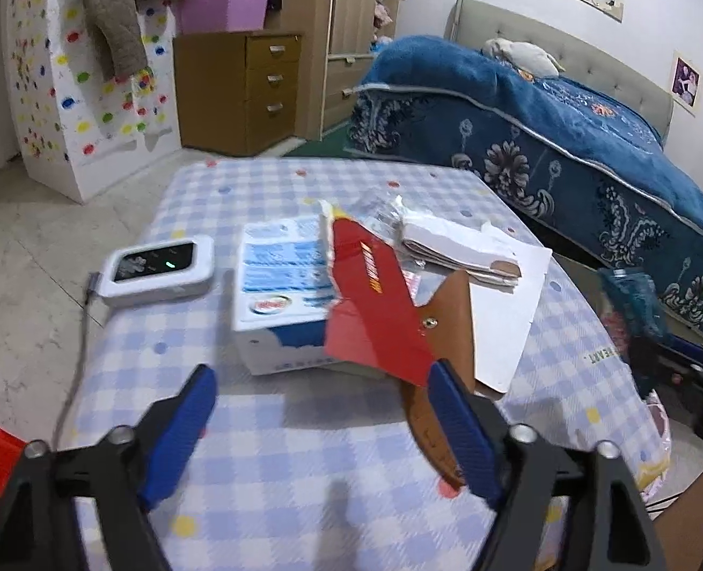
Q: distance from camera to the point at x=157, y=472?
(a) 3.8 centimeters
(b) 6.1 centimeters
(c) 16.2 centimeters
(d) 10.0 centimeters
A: (b) 6.1 centimeters
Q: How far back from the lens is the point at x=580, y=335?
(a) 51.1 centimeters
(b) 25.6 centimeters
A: (b) 25.6 centimeters
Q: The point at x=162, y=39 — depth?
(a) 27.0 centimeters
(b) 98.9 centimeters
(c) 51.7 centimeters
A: (b) 98.9 centimeters
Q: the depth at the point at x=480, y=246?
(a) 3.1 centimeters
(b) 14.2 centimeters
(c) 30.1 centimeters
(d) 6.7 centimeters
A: (c) 30.1 centimeters
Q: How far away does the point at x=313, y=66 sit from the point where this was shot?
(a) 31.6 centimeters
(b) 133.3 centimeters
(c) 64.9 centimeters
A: (b) 133.3 centimeters
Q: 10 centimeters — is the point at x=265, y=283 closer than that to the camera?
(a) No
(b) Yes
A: (a) No
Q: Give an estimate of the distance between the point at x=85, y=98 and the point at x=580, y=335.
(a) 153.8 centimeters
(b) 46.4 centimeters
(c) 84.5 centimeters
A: (a) 153.8 centimeters
